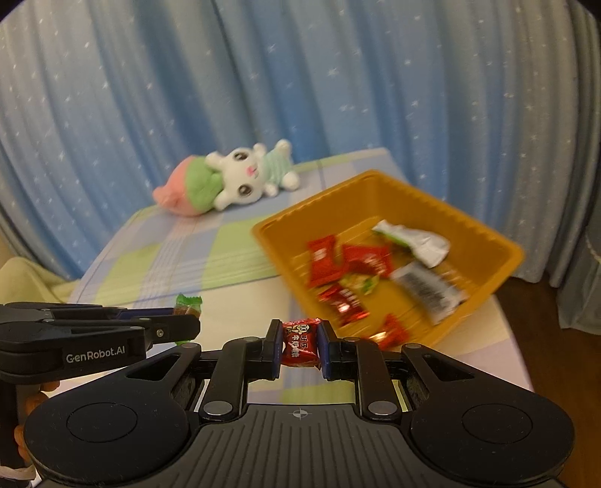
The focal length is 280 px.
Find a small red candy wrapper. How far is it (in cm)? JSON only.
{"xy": [337, 295], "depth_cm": 31.8}
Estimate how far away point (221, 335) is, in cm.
34.1
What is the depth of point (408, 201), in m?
0.355
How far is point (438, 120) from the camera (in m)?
0.694
